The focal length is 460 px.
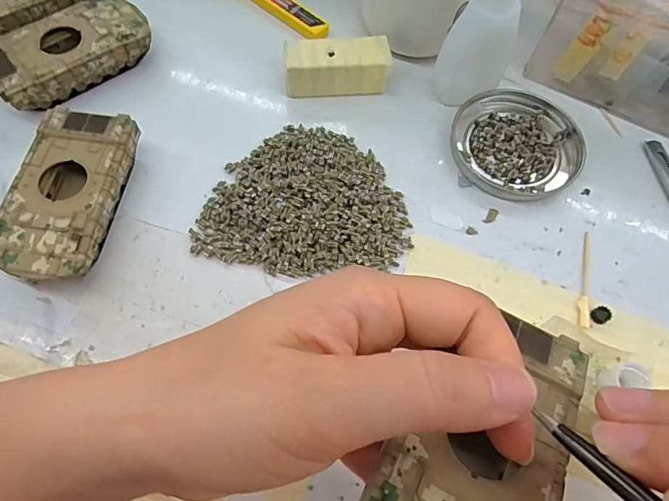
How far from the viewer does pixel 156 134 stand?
0.284 meters

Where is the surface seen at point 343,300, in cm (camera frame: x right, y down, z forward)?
(0.3, 1.4, 13.4)

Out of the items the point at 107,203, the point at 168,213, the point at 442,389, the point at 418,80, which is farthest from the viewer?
the point at 418,80

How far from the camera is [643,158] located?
29.4 cm

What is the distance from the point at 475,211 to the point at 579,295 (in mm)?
72

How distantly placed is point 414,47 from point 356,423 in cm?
27.0

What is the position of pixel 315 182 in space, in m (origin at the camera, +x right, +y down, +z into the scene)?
(-0.011, -0.039, 0.267)

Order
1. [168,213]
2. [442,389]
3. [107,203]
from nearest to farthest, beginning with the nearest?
[442,389] < [107,203] < [168,213]

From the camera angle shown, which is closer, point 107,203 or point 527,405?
point 527,405

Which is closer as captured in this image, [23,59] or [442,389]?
[442,389]

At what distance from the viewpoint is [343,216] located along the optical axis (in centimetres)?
25.4

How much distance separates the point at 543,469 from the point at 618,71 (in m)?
0.258

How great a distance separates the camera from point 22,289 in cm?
23.5

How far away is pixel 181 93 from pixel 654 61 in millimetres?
288

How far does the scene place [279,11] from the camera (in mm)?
326

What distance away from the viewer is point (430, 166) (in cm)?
28.6

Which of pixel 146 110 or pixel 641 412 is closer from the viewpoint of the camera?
pixel 641 412

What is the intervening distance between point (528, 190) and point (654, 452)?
0.199m

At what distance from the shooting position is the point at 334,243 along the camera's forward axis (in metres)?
0.250

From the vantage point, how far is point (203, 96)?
30.0 centimetres

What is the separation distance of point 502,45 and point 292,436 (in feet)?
0.866

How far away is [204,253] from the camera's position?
0.250m

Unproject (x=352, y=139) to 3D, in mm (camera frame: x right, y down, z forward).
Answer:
(11, -69, 286)
